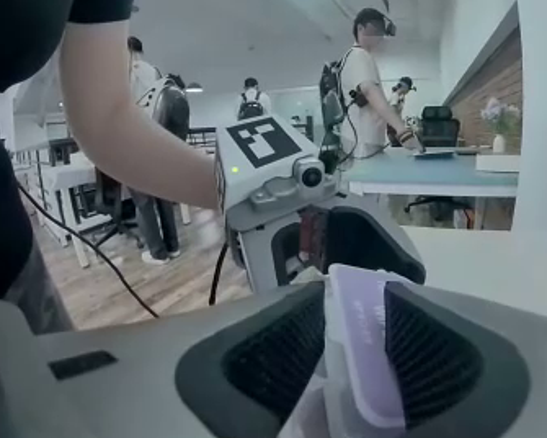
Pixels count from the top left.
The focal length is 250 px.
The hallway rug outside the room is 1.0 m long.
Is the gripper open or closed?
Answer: The gripper is closed around a light purple item.
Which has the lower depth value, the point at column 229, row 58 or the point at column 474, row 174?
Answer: the point at column 474, row 174
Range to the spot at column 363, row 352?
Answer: 111 millimetres
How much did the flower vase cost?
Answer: Can't tell from the photo.
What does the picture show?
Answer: A gripper with dark ribbed fingers holds a light purple item in a bright room, with another device bearing a black and white marker in front and several people wearing backpacks behind.
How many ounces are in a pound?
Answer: There are 16 ounces in a pound.
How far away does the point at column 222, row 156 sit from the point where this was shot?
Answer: 196 millimetres
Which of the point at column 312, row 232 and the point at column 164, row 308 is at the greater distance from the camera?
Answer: the point at column 164, row 308
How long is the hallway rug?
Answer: The hallway rug is 1.0 m long.
